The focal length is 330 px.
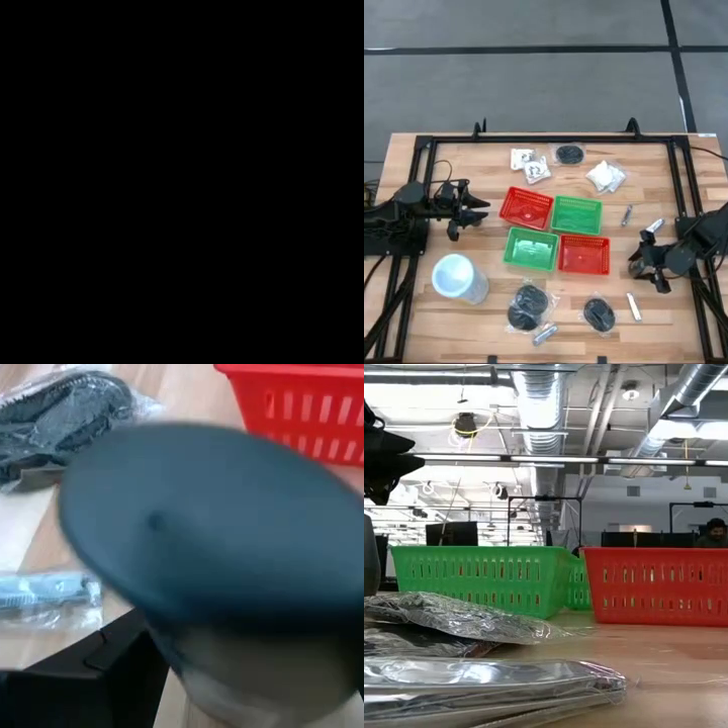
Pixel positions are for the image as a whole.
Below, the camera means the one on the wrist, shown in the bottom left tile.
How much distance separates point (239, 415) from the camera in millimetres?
183

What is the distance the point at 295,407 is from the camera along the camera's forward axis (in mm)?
119

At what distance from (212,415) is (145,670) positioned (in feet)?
0.499

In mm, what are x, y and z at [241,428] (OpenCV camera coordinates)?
(33, -65, 178)

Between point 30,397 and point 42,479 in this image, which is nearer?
point 42,479

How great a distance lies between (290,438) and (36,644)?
138mm

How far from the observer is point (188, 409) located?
0.635 feet

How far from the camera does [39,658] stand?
5.60 inches

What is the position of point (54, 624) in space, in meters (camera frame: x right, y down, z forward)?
(-0.053, 0.033, 0.147)

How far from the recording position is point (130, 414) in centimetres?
19.3

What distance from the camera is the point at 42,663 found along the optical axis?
6.5cm

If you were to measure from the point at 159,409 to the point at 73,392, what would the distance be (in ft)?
0.171

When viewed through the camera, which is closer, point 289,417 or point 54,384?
point 289,417

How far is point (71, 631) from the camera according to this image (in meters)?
0.143

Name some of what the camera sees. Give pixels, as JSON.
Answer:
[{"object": "dark-capped bottle", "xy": [230, 556]}]

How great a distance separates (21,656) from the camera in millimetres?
145

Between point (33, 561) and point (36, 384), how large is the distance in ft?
0.426

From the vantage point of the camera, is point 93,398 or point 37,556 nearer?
point 37,556
